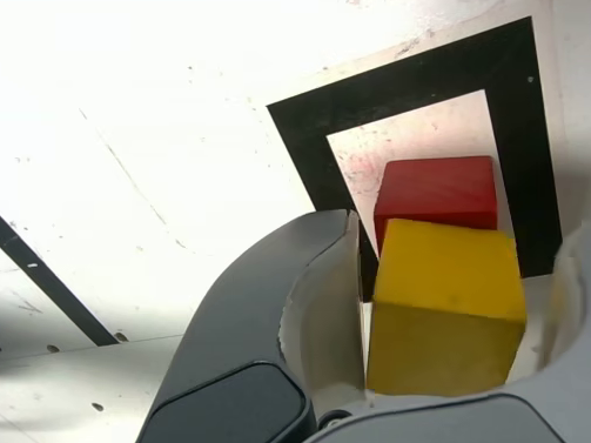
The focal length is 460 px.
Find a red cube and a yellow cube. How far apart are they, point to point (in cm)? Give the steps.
Red cube: pixel (438, 189), depth ≈ 15.9 cm
Yellow cube: pixel (447, 310), depth ≈ 11.7 cm
Difference in the image plane ≈ 3.7 cm
Depth difference = 15.9 - 11.7 = 4.2 cm
Straight-line distance = sqrt(difference in the image plane^2 + depth difference^2) = sqrt(3.7^2 + 4.2^2) = 5.6 cm
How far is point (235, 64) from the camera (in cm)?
16.9
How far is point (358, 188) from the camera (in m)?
0.19
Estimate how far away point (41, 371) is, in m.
0.34
